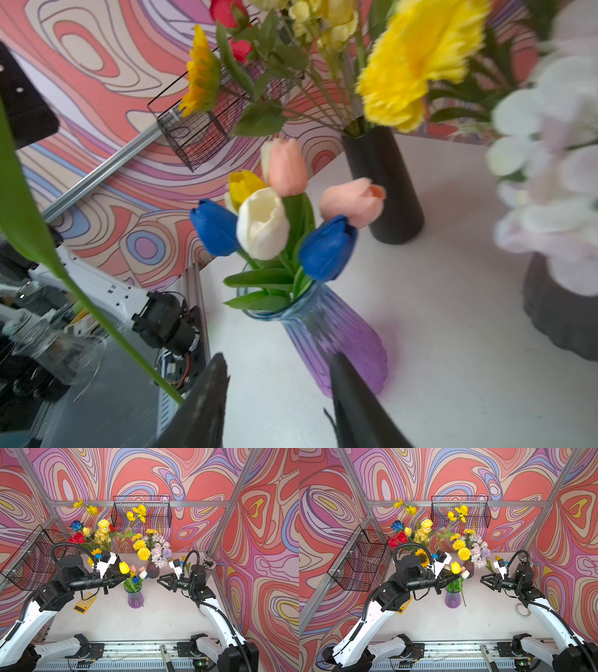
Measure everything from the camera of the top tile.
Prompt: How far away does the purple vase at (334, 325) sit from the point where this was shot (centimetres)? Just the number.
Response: 28.8

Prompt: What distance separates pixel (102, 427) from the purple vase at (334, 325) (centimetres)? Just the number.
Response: 60.7

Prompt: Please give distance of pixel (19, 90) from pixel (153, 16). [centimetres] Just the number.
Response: 55.3

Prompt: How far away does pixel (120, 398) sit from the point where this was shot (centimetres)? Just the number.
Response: 55.1

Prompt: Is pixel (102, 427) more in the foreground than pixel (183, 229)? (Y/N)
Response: Y

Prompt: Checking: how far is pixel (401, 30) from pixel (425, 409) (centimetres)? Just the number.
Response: 35.7

